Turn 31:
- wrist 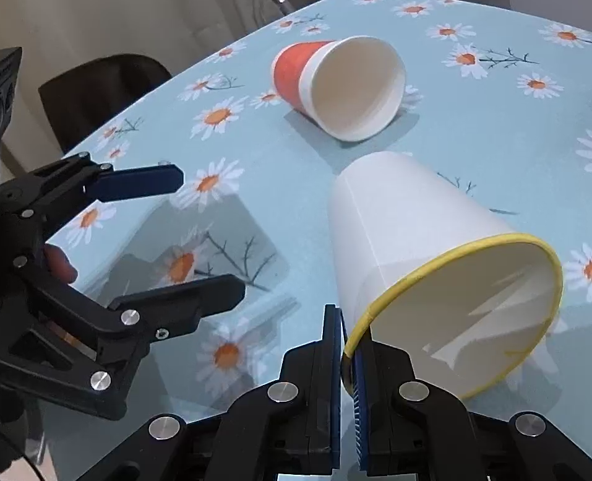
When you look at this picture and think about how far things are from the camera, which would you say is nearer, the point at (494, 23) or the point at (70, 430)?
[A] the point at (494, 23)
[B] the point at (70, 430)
[B] the point at (70, 430)
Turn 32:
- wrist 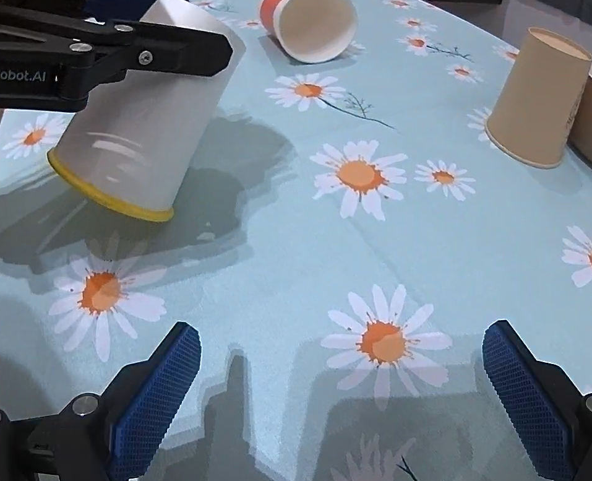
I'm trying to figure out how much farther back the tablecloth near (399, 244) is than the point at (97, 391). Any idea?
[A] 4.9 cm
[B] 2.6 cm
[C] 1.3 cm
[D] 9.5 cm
[A] 4.9 cm
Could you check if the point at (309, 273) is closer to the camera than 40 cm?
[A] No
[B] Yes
[B] Yes
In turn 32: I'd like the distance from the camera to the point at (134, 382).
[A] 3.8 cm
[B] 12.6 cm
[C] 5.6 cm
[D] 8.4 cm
[D] 8.4 cm
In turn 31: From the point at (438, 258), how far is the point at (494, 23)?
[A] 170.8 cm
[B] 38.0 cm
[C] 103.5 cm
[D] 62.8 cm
[B] 38.0 cm
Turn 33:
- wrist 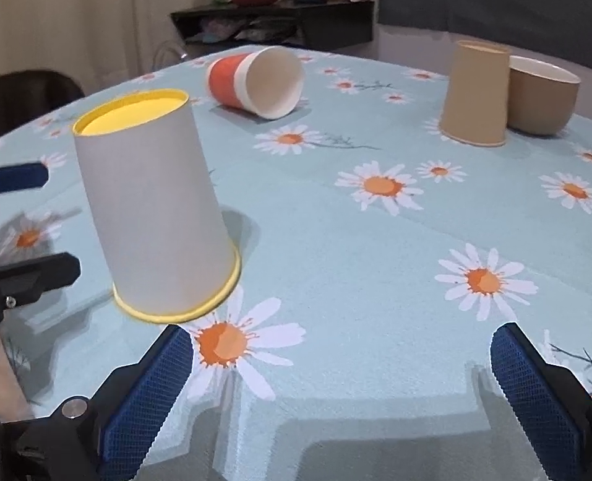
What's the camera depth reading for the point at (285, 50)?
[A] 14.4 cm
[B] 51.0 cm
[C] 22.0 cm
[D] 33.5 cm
[D] 33.5 cm
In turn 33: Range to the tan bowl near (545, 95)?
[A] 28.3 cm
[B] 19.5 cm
[A] 28.3 cm
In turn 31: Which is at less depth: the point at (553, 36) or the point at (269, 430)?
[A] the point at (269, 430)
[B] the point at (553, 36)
[A] the point at (269, 430)
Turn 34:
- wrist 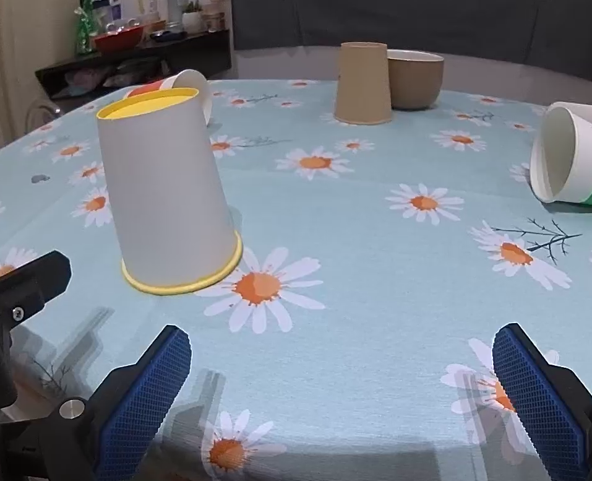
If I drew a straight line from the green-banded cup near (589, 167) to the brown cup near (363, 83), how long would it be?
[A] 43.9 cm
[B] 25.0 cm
[B] 25.0 cm
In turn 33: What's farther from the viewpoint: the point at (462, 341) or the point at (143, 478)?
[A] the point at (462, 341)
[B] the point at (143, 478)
[A] the point at (462, 341)
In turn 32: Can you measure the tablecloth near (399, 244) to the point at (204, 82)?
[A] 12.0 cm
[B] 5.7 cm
[A] 12.0 cm
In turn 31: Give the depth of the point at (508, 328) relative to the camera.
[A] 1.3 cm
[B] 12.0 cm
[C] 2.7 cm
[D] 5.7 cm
[B] 12.0 cm
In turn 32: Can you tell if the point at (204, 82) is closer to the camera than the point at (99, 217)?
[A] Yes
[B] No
[A] Yes
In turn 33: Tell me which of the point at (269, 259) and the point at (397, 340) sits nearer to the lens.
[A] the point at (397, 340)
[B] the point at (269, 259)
[A] the point at (397, 340)
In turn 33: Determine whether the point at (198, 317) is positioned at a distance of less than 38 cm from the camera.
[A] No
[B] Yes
[B] Yes
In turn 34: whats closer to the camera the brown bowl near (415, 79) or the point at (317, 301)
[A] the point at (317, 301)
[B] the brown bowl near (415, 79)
[A] the point at (317, 301)
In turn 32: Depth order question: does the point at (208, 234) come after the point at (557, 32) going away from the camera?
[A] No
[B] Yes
[A] No
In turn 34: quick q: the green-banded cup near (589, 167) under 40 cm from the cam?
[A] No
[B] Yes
[B] Yes
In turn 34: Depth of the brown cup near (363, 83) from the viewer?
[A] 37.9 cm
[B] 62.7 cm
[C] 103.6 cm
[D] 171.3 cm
[A] 37.9 cm
